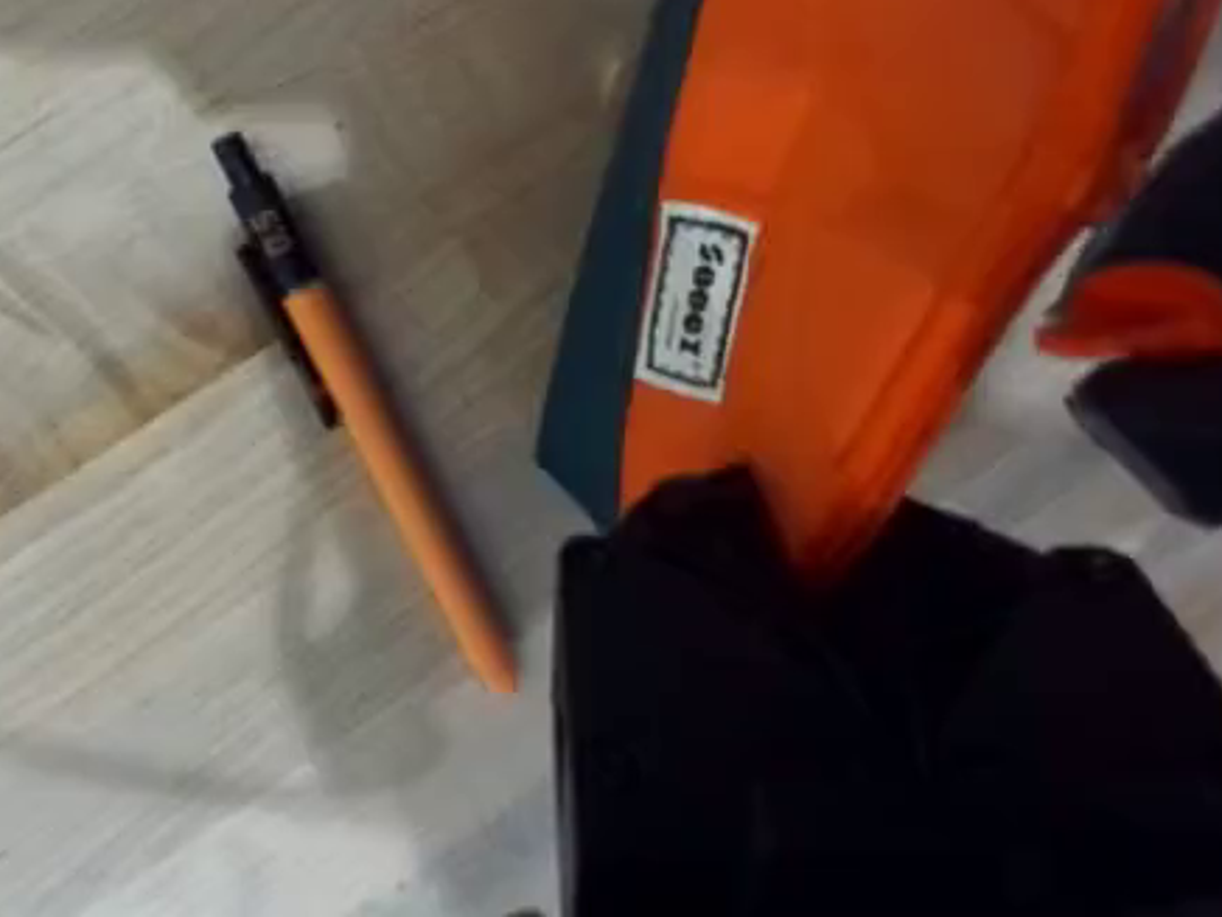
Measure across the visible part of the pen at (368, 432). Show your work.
True span: about 14.5 cm
Edge pixels: (216, 140), (504, 692)
Apparent span = sqrt((504 - 216)^2 + (692 - 140)^2) = 623 px
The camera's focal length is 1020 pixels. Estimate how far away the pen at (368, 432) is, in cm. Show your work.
Distance from the camera = focal length * true span / apparent span = 1020 * 14.5 / 623 = 23.7 cm
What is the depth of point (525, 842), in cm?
27.6
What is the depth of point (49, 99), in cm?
20.0
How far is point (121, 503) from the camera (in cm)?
22.4
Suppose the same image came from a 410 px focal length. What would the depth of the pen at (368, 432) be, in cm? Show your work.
Distance from the camera = focal length * true span / apparent span = 410 * 14.5 / 623 = 9.5 cm
